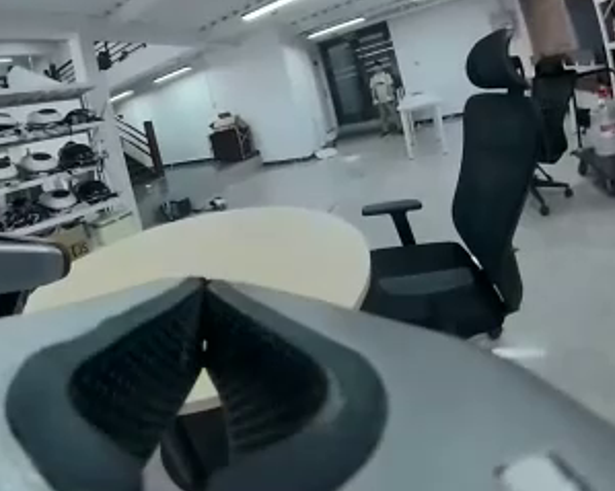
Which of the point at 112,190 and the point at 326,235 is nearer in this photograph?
the point at 326,235

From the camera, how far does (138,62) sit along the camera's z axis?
149.60 inches

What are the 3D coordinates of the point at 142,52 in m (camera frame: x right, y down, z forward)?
(-2.483, -2.945, 3.721)

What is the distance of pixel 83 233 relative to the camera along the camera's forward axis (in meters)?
2.370

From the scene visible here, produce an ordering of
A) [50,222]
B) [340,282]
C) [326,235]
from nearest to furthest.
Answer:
[340,282] → [326,235] → [50,222]

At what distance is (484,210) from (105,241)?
2904 mm

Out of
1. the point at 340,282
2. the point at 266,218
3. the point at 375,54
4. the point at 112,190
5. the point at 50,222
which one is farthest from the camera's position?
the point at 375,54

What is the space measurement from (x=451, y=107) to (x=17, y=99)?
6.402m

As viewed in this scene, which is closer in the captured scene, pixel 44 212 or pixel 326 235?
pixel 326 235

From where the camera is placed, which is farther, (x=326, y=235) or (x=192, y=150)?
(x=192, y=150)

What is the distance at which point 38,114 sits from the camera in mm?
1809

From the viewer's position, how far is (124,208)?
2845 millimetres

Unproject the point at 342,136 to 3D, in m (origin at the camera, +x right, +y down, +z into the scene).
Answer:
(0.680, -1.872, 5.443)

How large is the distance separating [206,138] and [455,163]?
378.1 centimetres

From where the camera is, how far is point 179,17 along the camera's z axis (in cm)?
316.6

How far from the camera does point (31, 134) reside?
1.728 meters

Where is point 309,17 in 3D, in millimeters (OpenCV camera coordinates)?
(254, -3667, 4317)

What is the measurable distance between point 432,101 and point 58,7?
4.739 meters

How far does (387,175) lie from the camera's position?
12.716ft

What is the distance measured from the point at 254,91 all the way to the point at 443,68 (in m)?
3.363

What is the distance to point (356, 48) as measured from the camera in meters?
4.635

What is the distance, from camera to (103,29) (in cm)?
244.2

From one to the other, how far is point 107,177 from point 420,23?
5.462 metres
